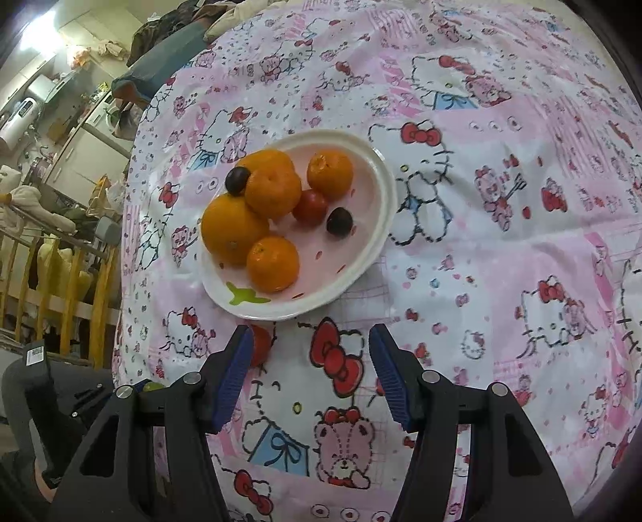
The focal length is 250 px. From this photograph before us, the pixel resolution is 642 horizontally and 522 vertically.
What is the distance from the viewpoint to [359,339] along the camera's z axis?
0.536ft

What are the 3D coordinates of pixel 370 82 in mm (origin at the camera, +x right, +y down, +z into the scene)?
(76, -237, 246)

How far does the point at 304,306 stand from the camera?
6.36 inches

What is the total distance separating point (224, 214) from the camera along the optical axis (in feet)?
0.628

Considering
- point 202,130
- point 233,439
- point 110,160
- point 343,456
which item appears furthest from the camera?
point 110,160

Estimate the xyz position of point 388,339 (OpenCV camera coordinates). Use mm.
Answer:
(33, 31, 100)

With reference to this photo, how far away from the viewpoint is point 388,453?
0.118 metres

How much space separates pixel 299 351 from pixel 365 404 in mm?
65

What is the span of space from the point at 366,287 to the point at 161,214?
28.7 centimetres

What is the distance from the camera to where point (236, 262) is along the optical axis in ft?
0.691

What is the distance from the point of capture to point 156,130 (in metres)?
0.372

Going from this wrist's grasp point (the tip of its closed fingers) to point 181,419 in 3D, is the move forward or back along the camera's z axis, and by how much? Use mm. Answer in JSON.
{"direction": "back", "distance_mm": 75}

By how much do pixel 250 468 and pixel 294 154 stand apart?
30.4 centimetres

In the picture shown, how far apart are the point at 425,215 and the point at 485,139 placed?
4.01 inches

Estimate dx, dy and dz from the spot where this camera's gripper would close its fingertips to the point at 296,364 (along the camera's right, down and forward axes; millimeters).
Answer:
(-12, 38, 51)

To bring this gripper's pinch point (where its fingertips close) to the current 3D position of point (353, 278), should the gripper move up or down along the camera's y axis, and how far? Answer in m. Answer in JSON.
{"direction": "up", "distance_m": 0.030}

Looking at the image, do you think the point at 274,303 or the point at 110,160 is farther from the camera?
the point at 110,160

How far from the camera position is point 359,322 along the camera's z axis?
0.166 metres

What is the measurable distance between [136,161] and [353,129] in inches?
16.45

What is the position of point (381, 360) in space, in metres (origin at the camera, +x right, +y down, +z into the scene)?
(0.030, 0.039, 0.096)

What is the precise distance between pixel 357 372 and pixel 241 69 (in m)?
0.491

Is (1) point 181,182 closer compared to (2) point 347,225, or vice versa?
(2) point 347,225

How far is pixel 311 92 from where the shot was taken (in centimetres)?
25.4

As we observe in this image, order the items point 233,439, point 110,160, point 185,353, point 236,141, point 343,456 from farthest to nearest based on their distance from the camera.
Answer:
point 110,160
point 236,141
point 185,353
point 233,439
point 343,456

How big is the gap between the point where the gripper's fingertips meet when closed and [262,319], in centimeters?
5.3

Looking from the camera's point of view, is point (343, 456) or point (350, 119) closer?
point (343, 456)

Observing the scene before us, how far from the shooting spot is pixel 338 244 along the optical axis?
0.199 meters
